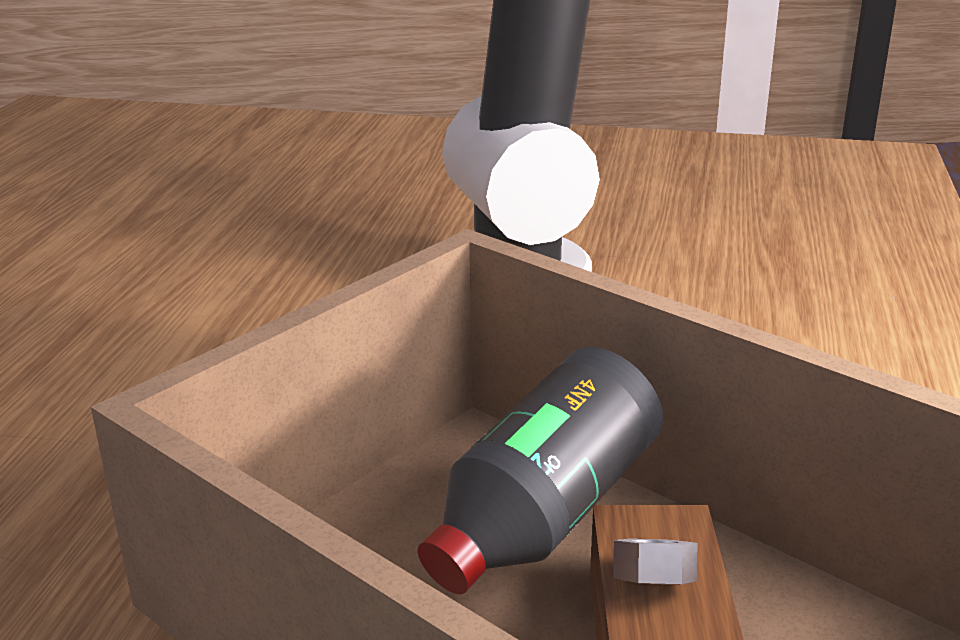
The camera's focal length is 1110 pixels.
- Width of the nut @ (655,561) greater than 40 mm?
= no
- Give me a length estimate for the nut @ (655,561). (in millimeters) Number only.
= 36
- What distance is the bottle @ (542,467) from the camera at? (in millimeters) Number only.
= 516
